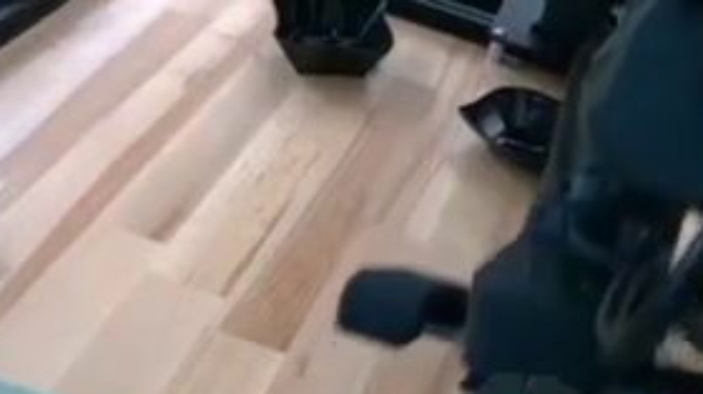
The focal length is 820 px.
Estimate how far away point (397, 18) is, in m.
0.696
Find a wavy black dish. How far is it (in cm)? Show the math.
Pixel: (332, 33)
Endpoints: (278, 27), (390, 33)
Apparent size = √((390 − 278)² + (33 − 27)²) = 112 px
Real size ≈ 8.4 cm
Distance = focal length × real size / apparent size = 820 × 8.4 / 112 = 61.5 cm
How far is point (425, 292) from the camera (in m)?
0.322
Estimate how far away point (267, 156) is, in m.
0.530
